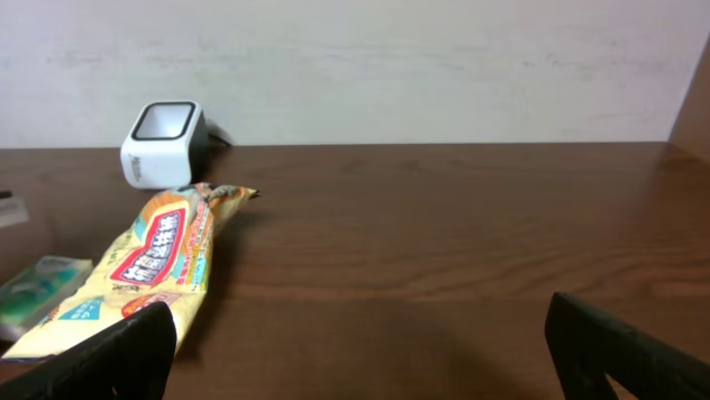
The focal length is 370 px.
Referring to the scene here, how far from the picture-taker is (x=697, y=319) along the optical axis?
0.300 metres

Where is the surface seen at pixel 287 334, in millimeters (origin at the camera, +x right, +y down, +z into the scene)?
(-54, 106, 288)

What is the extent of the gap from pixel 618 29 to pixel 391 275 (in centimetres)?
50.5

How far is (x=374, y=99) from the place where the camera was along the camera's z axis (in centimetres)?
57.2

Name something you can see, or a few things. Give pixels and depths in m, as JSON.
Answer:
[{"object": "snack bag", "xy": [154, 262], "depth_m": 0.310}, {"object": "scanner", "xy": [163, 144], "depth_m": 0.458}, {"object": "tissue pack", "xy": [42, 283], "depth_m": 0.296}]

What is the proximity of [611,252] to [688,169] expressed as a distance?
0.954ft

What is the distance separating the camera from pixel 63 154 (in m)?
0.585

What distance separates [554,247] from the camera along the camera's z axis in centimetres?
38.0

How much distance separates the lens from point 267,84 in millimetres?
557

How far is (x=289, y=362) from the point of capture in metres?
0.266

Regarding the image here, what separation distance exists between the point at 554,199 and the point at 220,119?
19.79 inches

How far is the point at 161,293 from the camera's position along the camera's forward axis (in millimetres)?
276

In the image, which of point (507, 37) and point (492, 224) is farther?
point (507, 37)

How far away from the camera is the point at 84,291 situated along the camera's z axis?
0.278 metres

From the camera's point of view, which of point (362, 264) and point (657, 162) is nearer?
point (362, 264)

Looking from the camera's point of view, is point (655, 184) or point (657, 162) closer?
point (655, 184)

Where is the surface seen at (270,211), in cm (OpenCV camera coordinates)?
(-10.2, 1.4, 43.8)

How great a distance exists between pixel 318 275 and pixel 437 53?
0.381 meters
